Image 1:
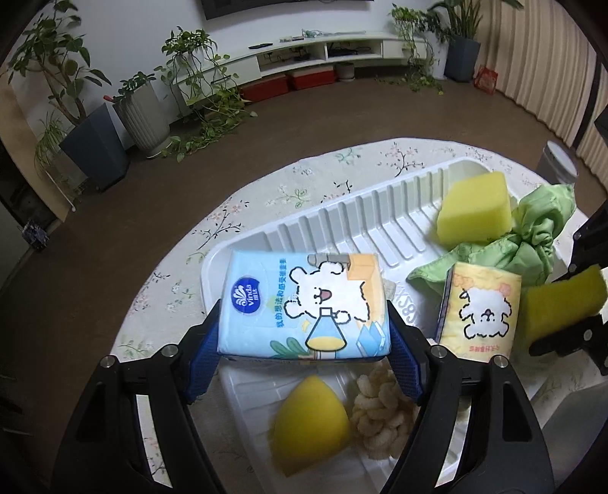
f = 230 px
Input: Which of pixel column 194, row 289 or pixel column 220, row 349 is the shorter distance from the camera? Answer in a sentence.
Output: Pixel column 220, row 349 is the nearer one.
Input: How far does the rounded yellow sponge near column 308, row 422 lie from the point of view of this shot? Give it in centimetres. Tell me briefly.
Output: Roughly 8.8 cm from the viewpoint.
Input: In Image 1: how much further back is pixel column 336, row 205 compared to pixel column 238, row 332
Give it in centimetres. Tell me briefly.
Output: Roughly 7.8 cm.
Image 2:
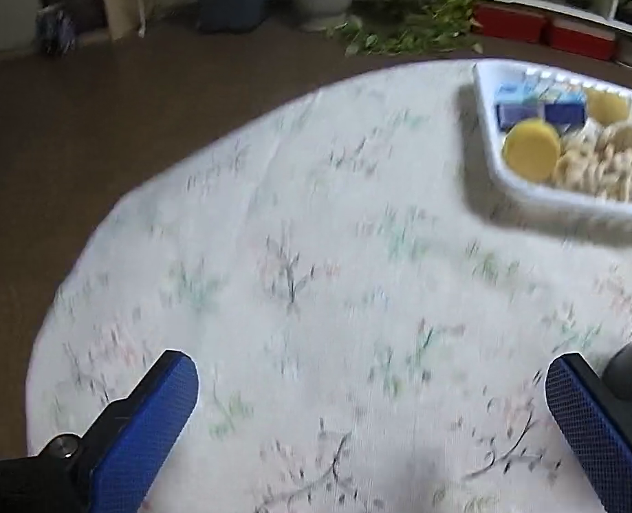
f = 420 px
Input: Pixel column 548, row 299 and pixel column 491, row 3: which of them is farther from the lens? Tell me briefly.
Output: Looks like pixel column 491, row 3.
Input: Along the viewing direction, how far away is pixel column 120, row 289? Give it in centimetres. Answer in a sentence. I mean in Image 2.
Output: Its depth is about 22.6 cm.
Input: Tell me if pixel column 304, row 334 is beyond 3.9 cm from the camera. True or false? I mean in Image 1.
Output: true
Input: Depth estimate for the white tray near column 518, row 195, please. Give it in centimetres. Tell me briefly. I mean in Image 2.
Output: Somewhere near 22.1 cm.
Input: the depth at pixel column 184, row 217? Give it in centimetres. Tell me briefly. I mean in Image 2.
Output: About 26.0 cm from the camera.
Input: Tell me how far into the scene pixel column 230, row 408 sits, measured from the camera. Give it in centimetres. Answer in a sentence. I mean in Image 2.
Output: I'd estimate 17.8 cm.
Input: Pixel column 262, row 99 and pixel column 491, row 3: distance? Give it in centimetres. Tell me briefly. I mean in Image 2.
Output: Approximately 111.6 cm.
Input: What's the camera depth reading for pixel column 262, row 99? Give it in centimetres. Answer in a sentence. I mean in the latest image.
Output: The camera is 129.0 cm from pixel column 262, row 99.
